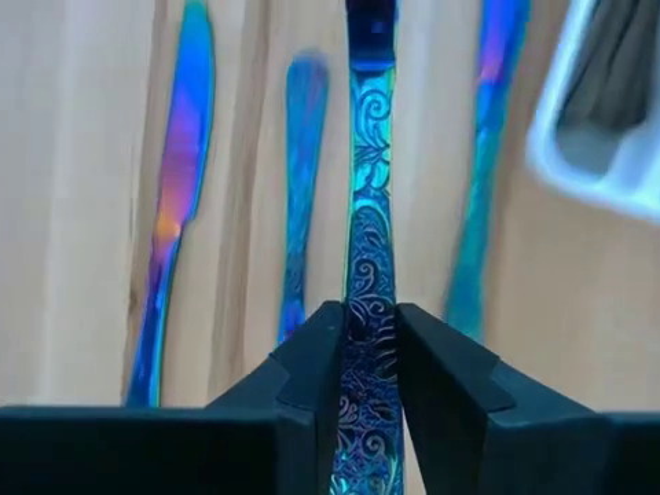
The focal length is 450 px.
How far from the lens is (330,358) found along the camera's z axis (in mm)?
76

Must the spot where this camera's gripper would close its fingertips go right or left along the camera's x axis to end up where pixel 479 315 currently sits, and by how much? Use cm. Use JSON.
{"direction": "right", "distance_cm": 6.1}

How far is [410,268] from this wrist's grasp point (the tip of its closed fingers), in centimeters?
10.1

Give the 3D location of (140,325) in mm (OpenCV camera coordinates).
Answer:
(-92, 38, 212)

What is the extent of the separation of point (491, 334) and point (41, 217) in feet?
0.73

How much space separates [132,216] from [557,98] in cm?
20.1

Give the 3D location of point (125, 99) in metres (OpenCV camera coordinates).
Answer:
(-0.098, -0.071, 0.211)

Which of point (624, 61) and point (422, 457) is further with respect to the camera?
point (624, 61)

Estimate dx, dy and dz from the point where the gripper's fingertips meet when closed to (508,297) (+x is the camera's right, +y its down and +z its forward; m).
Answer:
(0.073, 0.003, 0.095)

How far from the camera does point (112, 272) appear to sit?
213mm

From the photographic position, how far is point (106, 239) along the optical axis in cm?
21.3

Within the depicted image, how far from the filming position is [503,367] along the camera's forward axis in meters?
0.07

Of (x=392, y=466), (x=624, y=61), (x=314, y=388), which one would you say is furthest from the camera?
(x=624, y=61)

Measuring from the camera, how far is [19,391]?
21.5cm

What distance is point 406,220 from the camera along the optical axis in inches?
8.12

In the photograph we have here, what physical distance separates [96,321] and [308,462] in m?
0.20

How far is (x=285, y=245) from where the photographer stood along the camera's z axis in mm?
209

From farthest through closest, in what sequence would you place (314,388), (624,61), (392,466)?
(624,61) > (392,466) > (314,388)

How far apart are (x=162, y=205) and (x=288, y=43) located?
97 millimetres

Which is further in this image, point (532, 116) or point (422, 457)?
point (532, 116)

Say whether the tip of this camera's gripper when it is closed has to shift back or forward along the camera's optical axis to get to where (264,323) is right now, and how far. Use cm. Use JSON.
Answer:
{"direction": "forward", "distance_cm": 10.0}

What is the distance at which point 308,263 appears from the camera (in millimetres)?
209

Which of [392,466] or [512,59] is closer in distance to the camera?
[392,466]

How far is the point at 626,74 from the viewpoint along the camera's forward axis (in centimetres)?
19.2

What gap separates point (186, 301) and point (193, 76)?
0.352ft

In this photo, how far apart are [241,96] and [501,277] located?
0.481 feet

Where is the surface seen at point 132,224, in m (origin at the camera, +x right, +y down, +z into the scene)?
(-0.095, -0.011, 0.212)
